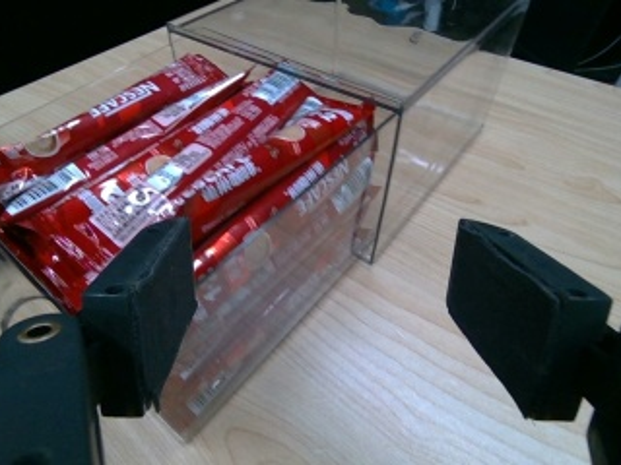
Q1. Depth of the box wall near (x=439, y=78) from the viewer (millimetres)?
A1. 208 millimetres

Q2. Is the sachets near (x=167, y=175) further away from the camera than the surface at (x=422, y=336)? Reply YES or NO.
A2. NO

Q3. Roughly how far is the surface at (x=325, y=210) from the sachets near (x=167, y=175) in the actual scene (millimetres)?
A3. 70 millimetres

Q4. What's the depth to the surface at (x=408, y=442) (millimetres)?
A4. 196 millimetres

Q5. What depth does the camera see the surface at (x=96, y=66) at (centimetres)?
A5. 44 centimetres

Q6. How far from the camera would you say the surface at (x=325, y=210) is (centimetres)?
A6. 19 centimetres

